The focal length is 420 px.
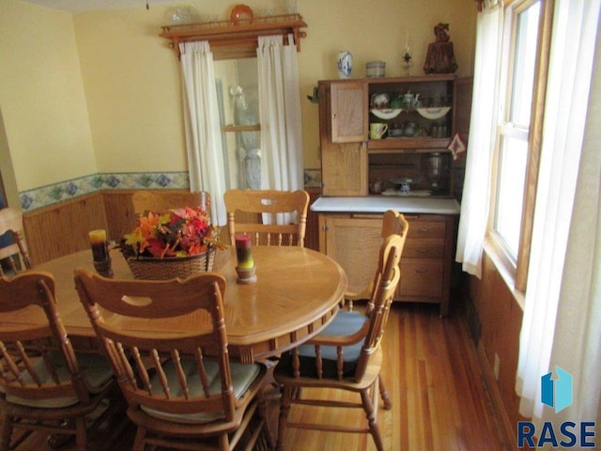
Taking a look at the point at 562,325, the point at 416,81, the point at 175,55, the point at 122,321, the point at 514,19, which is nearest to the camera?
the point at 562,325

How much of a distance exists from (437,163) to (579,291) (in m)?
2.42

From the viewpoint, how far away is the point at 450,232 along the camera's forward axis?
289 centimetres

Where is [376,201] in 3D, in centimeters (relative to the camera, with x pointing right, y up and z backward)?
(57, 18, -321)

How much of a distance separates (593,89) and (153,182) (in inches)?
144

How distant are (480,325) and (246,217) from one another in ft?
7.03

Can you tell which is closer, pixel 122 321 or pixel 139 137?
pixel 122 321

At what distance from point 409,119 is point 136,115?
2.42 meters

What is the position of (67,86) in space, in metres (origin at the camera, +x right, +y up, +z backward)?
(-2.04, 1.21, -3.70)

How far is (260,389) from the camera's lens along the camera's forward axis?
1756 millimetres

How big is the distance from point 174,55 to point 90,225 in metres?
1.74

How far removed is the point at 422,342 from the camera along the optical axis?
2.73 meters

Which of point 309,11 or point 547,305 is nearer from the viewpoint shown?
point 547,305

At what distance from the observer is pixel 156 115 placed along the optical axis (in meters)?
3.82

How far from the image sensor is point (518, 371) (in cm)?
142

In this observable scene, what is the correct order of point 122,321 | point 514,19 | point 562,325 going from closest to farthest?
point 562,325 → point 122,321 → point 514,19

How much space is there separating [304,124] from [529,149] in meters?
2.14

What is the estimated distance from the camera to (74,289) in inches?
72.1

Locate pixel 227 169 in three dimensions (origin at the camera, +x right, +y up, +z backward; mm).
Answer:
(-658, 505, -3826)

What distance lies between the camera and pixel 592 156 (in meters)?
0.96

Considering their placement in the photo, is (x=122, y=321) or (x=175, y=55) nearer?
(x=122, y=321)

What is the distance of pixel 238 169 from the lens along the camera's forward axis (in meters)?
3.84

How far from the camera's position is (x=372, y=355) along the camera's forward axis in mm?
1741
